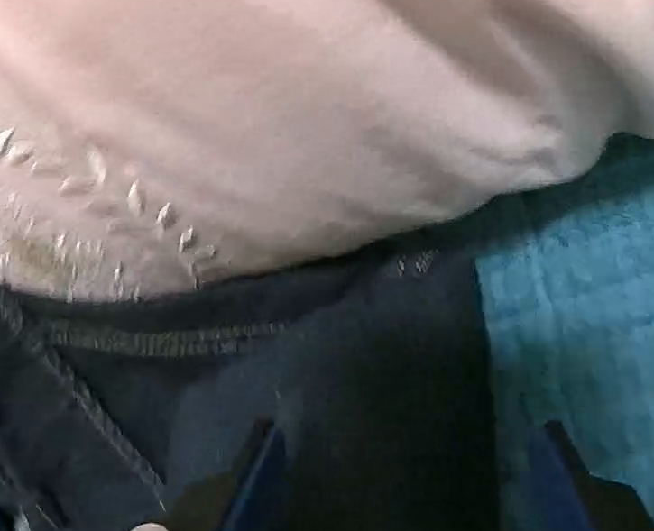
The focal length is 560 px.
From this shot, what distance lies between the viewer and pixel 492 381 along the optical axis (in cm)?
16.8

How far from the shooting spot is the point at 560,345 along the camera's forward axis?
16.1cm

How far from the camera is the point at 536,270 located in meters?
0.176

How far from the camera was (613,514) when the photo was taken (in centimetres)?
7.6

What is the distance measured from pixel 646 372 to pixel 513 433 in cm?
4.5

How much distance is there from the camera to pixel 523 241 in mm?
182

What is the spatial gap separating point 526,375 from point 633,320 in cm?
3.9

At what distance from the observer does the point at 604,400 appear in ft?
0.486

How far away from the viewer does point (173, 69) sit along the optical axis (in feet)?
0.410

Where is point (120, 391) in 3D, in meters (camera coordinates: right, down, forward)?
(-0.087, 0.051, 0.216)

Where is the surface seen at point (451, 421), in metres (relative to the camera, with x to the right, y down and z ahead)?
(0.037, 0.047, 0.160)

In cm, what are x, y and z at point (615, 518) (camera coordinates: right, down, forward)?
(4.6, 4.2, 7.5)

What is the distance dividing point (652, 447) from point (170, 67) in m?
0.166

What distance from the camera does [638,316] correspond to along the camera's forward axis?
0.500 feet

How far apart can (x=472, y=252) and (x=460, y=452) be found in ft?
0.232

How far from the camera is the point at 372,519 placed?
143 mm
